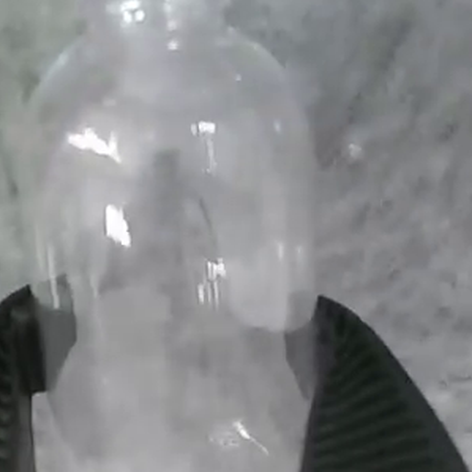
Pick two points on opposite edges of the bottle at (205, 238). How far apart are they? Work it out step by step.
Actual span ≈ 5.6 cm
Opposite edges: (31, 242), (312, 236)
Apparent span = √((312 - 31)² + (242 - 236)²) = 281 px
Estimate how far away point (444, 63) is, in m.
0.131
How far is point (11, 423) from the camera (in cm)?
9.6
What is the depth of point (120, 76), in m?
0.122
